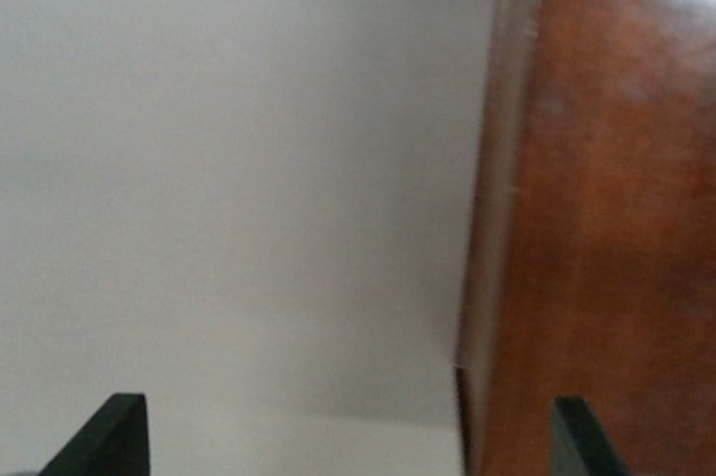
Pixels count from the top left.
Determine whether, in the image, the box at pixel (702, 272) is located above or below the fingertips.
above
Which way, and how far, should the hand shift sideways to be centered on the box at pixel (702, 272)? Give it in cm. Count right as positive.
18.1
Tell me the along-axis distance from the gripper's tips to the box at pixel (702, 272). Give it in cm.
20.9
